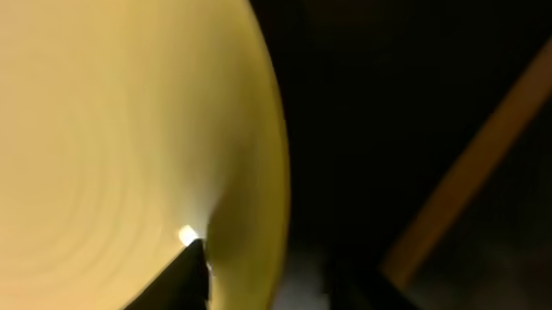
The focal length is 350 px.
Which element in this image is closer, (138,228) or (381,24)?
(381,24)

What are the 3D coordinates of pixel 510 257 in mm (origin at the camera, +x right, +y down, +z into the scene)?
(60, 26, 94)

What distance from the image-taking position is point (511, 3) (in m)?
0.085

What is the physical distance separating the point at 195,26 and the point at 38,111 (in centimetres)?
5.9

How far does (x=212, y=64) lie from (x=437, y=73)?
0.058m

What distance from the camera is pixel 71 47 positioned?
0.337 feet

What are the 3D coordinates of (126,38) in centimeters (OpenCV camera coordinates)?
(-4.4, -3.4, 10.0)

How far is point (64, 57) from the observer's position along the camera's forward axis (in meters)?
0.104

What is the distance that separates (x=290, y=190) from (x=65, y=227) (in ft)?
0.250

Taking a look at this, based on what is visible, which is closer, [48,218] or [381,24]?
[381,24]

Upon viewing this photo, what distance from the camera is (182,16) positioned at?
0.095 meters

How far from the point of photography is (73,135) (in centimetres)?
10.8

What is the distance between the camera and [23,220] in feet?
0.380

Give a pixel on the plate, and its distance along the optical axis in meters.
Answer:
(81, 109), 0.106 meters

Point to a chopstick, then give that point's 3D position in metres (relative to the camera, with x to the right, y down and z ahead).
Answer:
(493, 141), at (0.054, -0.003, 0.089)

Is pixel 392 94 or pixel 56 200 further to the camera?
pixel 56 200

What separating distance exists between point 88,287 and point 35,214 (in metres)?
0.030

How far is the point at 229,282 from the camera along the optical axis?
0.103m

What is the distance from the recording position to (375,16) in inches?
3.50
